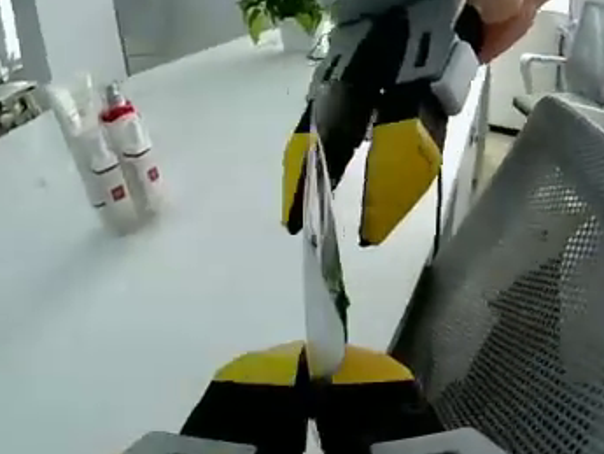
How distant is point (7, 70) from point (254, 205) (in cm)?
484.4

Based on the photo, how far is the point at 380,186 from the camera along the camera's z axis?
138mm

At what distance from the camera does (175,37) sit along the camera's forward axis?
2.802 metres

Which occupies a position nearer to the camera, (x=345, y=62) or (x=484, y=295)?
(x=345, y=62)

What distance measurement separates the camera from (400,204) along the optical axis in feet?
0.452

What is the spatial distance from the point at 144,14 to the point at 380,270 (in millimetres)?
3490

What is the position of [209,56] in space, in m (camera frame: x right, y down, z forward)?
(-0.340, -0.604, 1.205)

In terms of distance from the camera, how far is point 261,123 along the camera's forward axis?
0.613 metres

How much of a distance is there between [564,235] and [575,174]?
3.4cm

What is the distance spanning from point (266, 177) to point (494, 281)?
0.317m

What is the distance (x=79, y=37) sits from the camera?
2069mm

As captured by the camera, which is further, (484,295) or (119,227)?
(119,227)

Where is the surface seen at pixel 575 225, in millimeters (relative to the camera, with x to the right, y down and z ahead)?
(136, 4, 149)

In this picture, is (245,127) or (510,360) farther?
(245,127)

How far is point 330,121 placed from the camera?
0.173 m

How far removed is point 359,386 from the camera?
0.086 metres

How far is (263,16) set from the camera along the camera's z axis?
1053mm

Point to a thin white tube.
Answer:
(323, 256)

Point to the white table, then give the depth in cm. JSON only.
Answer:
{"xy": [62, 309], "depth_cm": 29.3}
